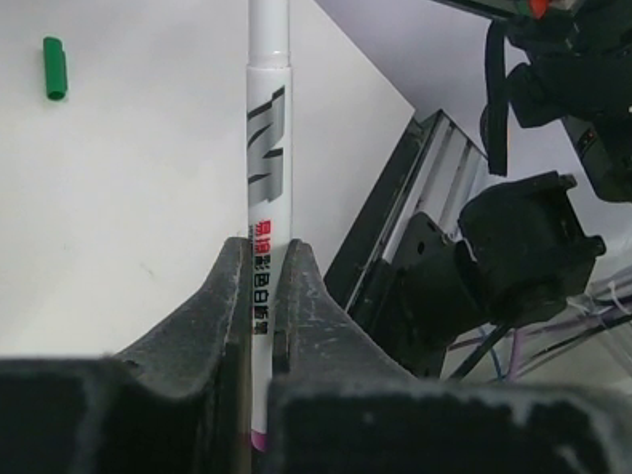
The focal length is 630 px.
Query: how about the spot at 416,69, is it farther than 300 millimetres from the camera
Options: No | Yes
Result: Yes
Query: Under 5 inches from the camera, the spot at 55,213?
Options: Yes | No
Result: No
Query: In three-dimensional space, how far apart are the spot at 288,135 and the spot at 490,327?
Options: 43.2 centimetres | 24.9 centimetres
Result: 43.2 centimetres
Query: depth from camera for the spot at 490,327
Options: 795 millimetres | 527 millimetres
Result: 527 millimetres
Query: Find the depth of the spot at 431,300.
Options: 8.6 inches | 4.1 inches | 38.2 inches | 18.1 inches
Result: 18.1 inches
